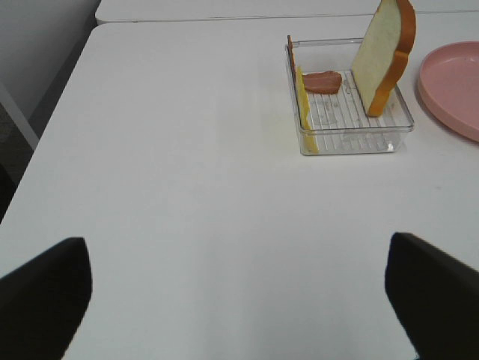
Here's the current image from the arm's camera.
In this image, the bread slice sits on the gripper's right.
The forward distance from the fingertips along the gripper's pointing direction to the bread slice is 387 millimeters.
